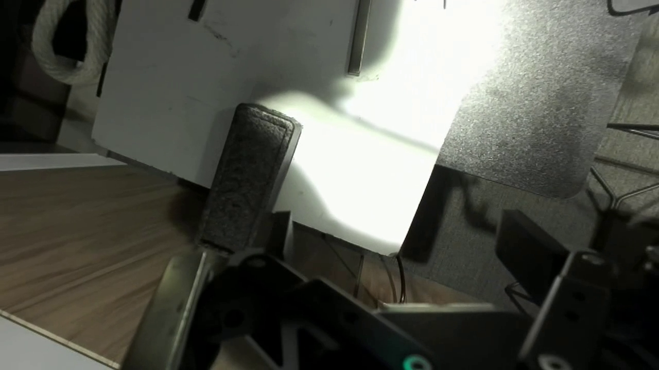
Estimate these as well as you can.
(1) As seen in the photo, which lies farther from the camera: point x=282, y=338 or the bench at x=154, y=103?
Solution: Probably the bench at x=154, y=103.
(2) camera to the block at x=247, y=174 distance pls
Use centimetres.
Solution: 30.3cm from the camera.
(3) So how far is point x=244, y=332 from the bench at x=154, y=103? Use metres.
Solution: roughly 0.287m
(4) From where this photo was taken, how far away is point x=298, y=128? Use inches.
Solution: About 12.0in from the camera.
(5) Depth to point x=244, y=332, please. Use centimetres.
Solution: Its depth is about 11.6cm.
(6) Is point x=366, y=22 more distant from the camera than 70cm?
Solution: no
